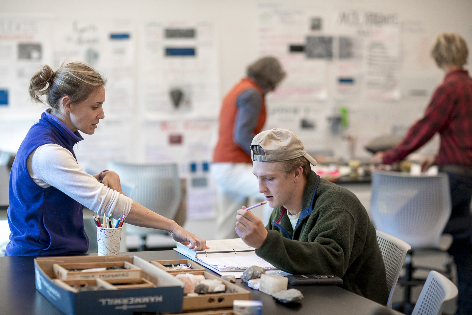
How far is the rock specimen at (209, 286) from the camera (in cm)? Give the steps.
Edges: (194, 288), (224, 284)
Real size ≈ 8.5 cm
Size in pixels = √((224 - 194)² + (288 - 284)²) = 30 px
Focal length ≈ 1210 px
Depth = focal length · real size / size in pixels = 1210 · 8.5 / 30 = 342.8 cm
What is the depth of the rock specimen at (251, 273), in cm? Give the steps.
Edges: (240, 278), (264, 269)
Real size ≈ 7.7 cm
Size in pixels = √((264 - 240)² + (278 - 269)²) = 26 px
Depth = focal length · real size / size in pixels = 1210 · 7.7 / 26 = 358.3 cm
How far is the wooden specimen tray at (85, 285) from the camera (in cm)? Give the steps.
Edges: (53, 280), (117, 289)
Real size ≈ 17.8 cm
Size in pixels = √((117 - 53)² + (289 - 280)²) = 65 px
Depth = focal length · real size / size in pixels = 1210 · 17.8 / 65 = 331.4 cm
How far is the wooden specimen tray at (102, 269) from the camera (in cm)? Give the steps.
Edges: (54, 272), (141, 269)
Real size ≈ 24.6 cm
Size in pixels = √((141 - 54)² + (272 - 269)²) = 87 px
Depth = focal length · real size / size in pixels = 1210 · 24.6 / 87 = 342.1 cm
